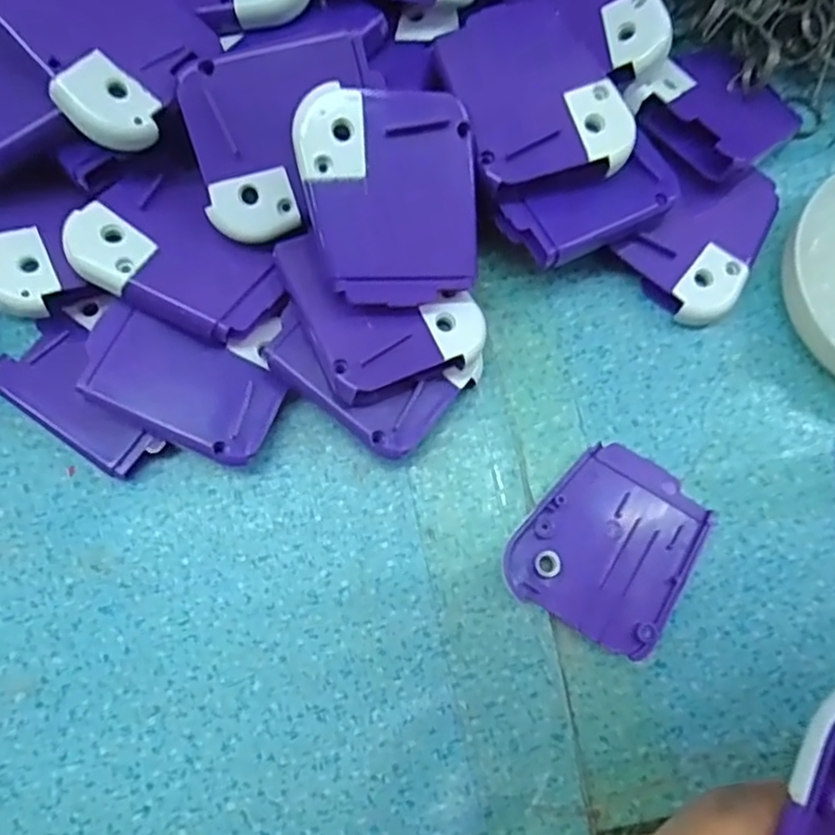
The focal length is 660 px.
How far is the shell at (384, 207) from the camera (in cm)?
19.7
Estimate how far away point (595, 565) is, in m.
0.212
